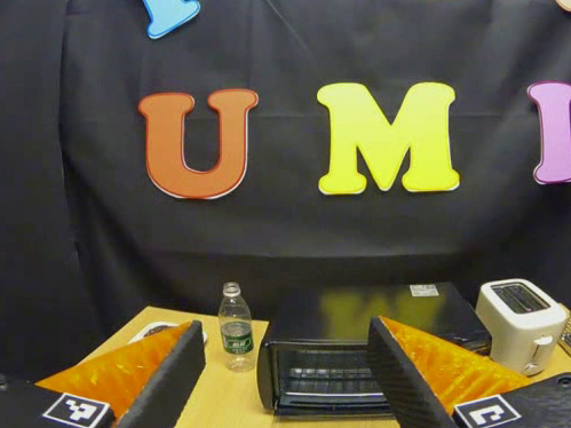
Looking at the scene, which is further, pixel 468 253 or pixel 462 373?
pixel 468 253

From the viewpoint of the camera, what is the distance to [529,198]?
0.750m

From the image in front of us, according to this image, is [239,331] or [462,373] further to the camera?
[239,331]

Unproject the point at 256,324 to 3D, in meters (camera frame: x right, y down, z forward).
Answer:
(-0.069, 0.303, 0.842)

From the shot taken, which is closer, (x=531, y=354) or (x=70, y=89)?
(x=531, y=354)

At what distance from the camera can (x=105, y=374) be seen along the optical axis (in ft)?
0.324

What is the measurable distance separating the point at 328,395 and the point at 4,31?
3.614 ft

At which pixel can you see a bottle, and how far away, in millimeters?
(235, 326), 632 millimeters

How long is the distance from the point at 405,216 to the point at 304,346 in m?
0.469

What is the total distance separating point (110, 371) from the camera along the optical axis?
10.1 cm

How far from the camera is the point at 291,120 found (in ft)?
2.670

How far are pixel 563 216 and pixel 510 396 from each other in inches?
37.06

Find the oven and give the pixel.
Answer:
(328,355)

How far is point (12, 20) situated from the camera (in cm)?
58.2

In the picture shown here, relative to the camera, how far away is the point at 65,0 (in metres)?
0.700

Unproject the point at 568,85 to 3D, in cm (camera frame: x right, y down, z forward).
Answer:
(72.9, -34.4, 67.4)

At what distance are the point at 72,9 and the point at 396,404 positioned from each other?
1156mm

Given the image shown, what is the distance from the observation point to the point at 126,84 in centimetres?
83.7

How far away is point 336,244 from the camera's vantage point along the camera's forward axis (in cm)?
83.8
